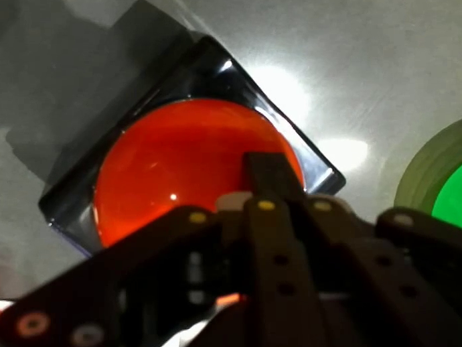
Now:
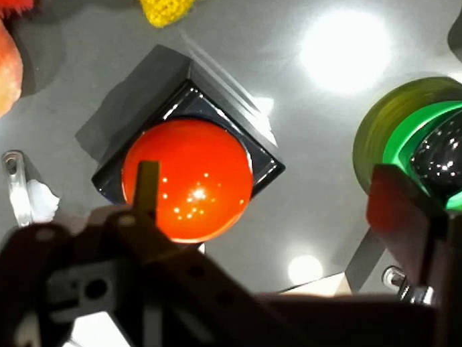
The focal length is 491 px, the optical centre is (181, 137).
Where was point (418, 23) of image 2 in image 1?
out of view
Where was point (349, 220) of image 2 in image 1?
hidden
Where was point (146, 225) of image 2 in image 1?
on the gripper
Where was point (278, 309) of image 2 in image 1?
on the gripper
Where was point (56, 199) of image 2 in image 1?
out of view
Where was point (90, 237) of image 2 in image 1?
on the gripper
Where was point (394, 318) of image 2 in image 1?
on the gripper
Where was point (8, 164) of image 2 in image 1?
out of view
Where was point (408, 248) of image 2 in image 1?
on the gripper
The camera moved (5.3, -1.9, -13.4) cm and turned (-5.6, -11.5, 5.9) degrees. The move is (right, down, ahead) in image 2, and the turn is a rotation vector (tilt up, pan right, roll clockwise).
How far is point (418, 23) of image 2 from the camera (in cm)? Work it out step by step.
Same point in image 1: out of view, so can't triangulate
Depth ≈ 37.9 cm
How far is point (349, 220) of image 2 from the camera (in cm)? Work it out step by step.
Same point in image 1: hidden, so can't triangulate
Depth ≈ 44.1 cm
